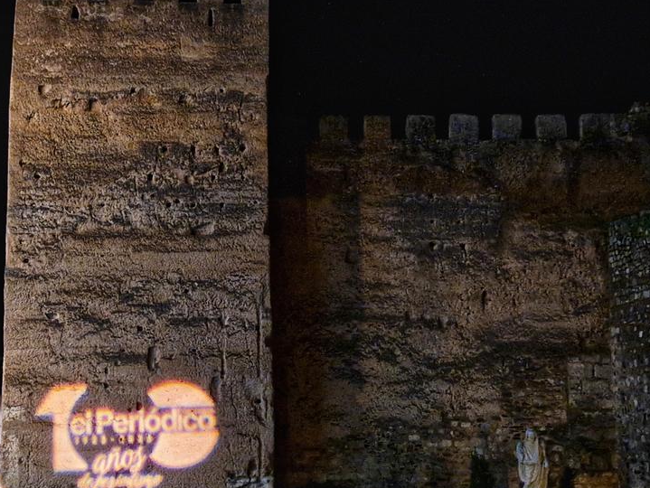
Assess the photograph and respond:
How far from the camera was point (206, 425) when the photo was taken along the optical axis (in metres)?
11.7

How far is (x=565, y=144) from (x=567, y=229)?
5.03ft

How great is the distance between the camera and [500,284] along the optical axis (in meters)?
14.3

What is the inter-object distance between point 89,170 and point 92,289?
1.79 metres

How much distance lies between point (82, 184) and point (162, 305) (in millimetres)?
2159

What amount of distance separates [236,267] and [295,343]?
82.5 inches

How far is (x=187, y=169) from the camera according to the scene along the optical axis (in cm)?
1232

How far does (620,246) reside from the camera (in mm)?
14013

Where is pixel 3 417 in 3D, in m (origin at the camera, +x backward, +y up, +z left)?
(-11.15, -2.42, 4.51)

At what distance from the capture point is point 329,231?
14103mm

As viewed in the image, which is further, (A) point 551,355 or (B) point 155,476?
(A) point 551,355

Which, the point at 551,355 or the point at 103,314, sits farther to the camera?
the point at 551,355

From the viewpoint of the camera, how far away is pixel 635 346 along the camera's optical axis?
13329 mm

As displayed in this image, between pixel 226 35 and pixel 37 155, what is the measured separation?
338cm

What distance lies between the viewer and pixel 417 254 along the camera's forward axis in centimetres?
1420

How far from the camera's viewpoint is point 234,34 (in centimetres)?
1276

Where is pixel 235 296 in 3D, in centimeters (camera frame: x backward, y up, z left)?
(-1203, -77, 131)

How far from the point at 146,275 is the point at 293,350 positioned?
2916 mm

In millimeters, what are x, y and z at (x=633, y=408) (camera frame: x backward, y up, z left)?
(-13337, -2586, -4778)

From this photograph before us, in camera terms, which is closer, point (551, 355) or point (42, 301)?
point (42, 301)

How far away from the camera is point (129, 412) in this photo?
11518 mm
